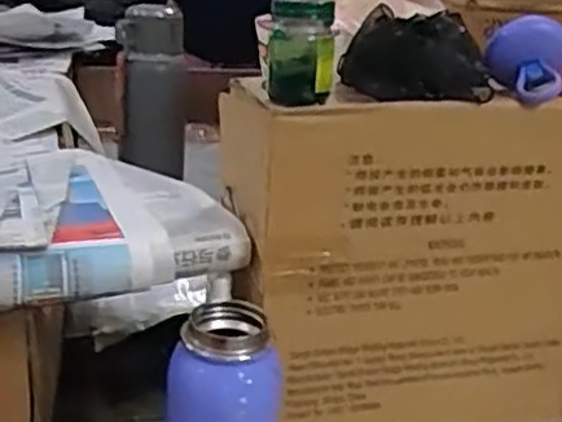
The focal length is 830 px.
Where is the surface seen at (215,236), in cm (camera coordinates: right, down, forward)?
(-4.6, 1.8, 58.6)

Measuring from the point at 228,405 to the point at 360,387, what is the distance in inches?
6.14

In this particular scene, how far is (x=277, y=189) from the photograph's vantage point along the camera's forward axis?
0.556 metres

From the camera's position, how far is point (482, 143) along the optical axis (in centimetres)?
59.0

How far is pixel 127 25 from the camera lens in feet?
3.283

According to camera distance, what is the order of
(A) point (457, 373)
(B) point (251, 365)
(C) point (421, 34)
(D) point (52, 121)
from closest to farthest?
(B) point (251, 365), (C) point (421, 34), (A) point (457, 373), (D) point (52, 121)

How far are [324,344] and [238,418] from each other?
11.9 centimetres

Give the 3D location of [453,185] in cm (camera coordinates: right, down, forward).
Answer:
(12.3, -1.8, 59.7)

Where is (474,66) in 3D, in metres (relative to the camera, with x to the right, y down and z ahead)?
(0.137, -0.102, 0.591)

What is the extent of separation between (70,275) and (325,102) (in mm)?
204

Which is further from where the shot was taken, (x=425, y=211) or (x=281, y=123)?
(x=425, y=211)

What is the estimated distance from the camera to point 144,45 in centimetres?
99.3

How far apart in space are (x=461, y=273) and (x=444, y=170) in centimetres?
8.7

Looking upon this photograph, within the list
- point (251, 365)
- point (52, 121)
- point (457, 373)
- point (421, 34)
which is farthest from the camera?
point (52, 121)

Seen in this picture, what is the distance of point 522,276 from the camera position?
2.116ft

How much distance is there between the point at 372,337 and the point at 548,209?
0.163 metres

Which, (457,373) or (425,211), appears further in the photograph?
(457,373)

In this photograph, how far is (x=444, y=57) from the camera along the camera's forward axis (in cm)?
57.2

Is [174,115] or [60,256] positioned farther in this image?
[174,115]

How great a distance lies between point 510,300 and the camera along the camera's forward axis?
650 millimetres

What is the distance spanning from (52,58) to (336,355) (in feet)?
2.987

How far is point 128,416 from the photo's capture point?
2.212 feet

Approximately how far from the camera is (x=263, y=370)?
0.524 m
